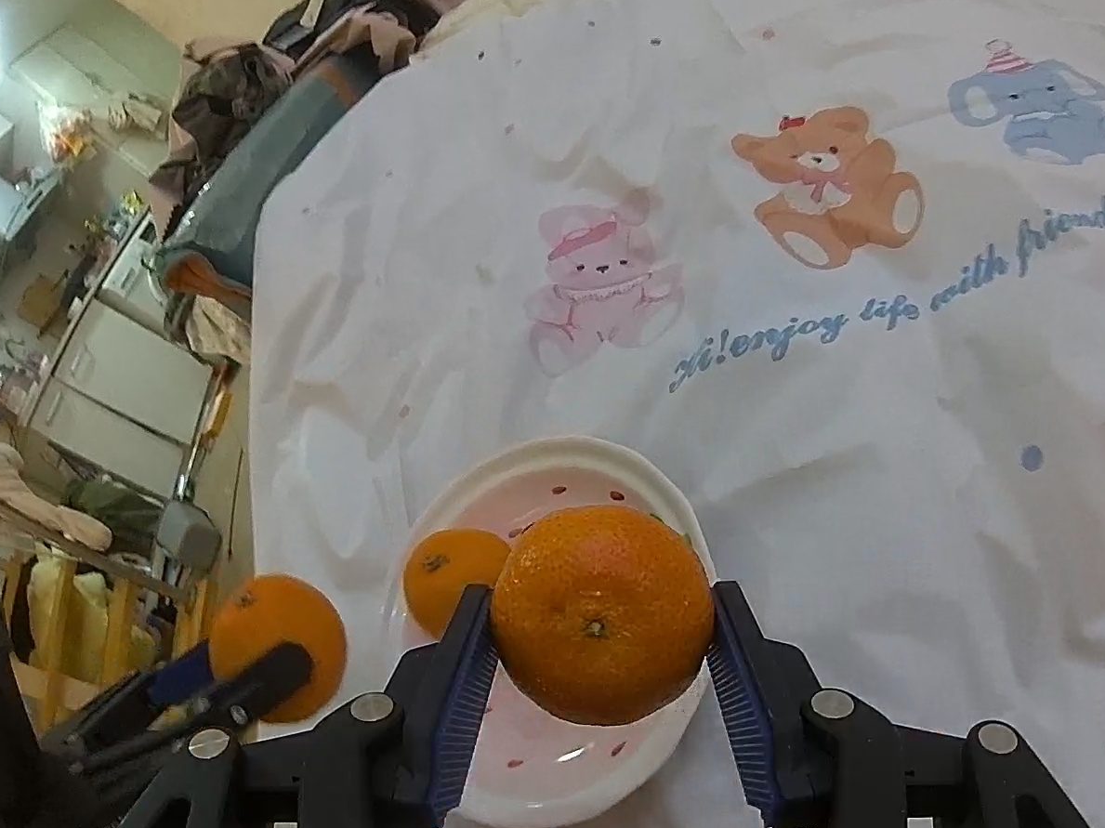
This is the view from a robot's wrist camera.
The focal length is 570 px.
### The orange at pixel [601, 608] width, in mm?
42 mm

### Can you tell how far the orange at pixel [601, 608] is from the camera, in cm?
9.8 cm

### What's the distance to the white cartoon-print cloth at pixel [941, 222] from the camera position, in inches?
9.5 in

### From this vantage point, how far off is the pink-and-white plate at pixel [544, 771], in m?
0.240 m

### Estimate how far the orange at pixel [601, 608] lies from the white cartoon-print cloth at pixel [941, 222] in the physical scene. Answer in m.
0.269 m

